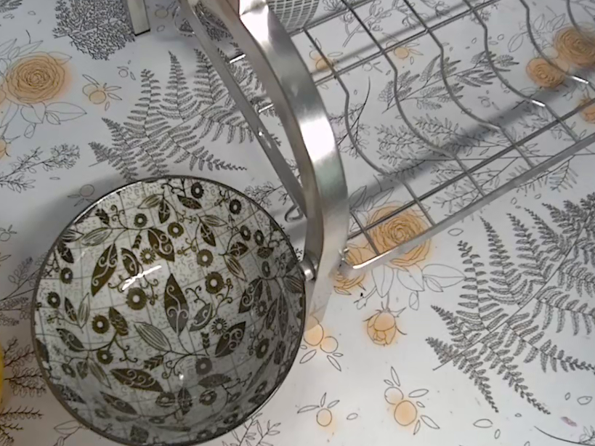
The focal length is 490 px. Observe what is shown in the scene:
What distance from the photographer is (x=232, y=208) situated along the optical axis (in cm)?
23.9

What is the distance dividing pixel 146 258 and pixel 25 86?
0.156 meters

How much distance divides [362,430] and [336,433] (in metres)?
0.014

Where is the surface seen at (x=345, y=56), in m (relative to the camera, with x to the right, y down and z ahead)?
(0.032, -0.109, 0.370)

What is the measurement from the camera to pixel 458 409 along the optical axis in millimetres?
261

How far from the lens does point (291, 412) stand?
247mm

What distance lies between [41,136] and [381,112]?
0.223m

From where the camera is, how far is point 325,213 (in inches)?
6.82

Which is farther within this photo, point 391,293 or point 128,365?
point 391,293

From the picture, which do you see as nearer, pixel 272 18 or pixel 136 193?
pixel 272 18

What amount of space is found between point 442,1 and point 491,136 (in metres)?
0.120

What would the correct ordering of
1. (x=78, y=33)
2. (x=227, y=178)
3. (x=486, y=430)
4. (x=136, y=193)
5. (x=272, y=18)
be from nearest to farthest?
1. (x=272, y=18)
2. (x=136, y=193)
3. (x=486, y=430)
4. (x=227, y=178)
5. (x=78, y=33)

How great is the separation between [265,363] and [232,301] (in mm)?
45

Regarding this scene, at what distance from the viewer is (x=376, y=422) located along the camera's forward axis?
251mm

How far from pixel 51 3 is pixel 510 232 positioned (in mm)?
346

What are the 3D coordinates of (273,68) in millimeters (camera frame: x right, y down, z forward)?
(-8, -45, 163)

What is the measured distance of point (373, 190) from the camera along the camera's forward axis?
0.320 m

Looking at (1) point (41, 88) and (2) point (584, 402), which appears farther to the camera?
(1) point (41, 88)

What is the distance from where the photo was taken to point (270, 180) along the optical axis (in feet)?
1.026

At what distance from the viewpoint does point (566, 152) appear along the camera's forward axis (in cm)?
28.6

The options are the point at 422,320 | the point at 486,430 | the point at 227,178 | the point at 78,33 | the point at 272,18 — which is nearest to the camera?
the point at 272,18

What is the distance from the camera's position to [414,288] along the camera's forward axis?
0.291 meters

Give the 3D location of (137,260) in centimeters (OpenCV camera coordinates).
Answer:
(-8.5, 1.9, 25.1)
